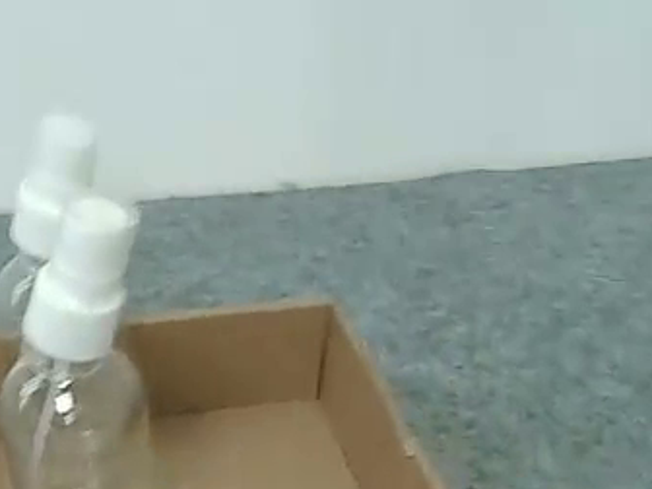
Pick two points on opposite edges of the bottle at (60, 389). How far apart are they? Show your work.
Physical size ~ 3.7 cm
Opposite edges: (1, 395), (140, 383)
Size in the image = sqrt((140 - 1)**2 + (395 - 383)**2) = 140 px
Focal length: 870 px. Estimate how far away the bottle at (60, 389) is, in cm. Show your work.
Distance = focal length * physical size / size in the image = 870 * 3.7 / 140 = 23.0 cm
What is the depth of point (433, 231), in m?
0.47
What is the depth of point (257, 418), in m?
0.35
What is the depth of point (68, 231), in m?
0.20
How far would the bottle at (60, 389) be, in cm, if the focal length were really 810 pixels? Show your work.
Distance = focal length * physical size / size in the image = 810 * 3.7 / 140 = 21.4 cm
